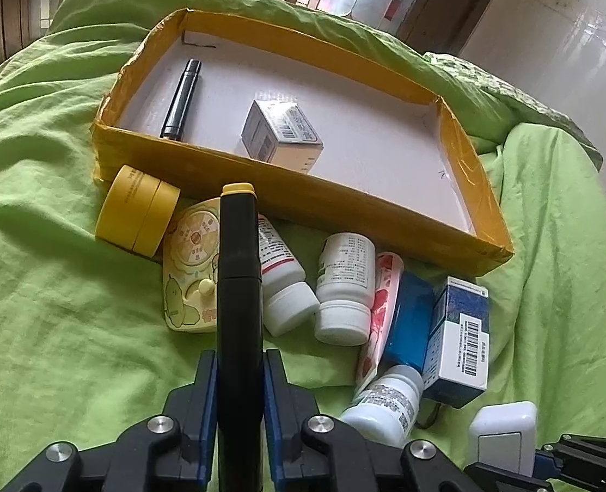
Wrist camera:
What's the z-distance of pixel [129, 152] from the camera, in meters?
0.152 m
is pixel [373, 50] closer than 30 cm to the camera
No
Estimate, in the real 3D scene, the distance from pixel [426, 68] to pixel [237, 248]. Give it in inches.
16.2 in
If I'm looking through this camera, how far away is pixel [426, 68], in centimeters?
38.6 cm
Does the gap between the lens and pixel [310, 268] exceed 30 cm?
No
